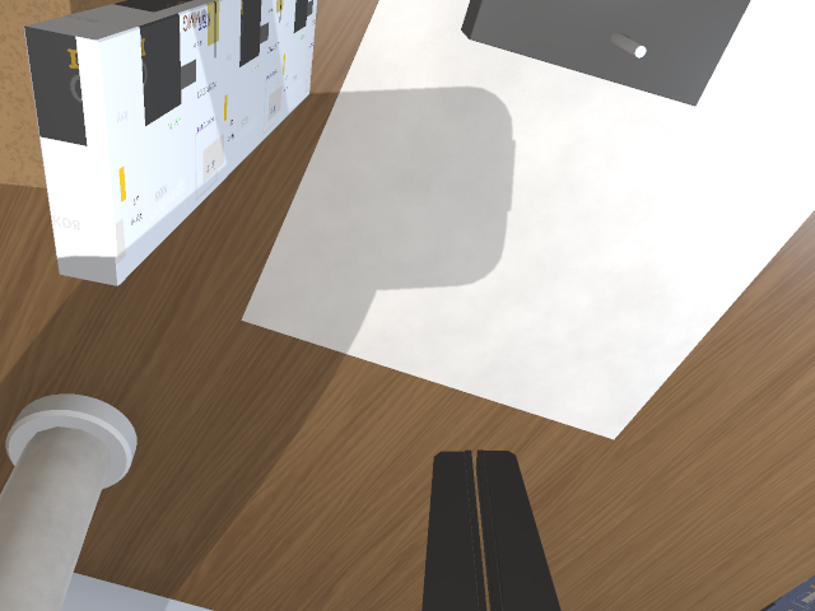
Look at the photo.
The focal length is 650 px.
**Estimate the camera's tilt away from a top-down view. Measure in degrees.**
Approximately 34°

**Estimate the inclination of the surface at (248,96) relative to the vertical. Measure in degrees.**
Approximately 13°

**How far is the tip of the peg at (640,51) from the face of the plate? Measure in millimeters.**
Approximately 34 mm

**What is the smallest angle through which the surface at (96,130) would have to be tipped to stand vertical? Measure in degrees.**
Approximately 77°

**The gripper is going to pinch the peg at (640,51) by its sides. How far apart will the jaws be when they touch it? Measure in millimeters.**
Approximately 6 mm

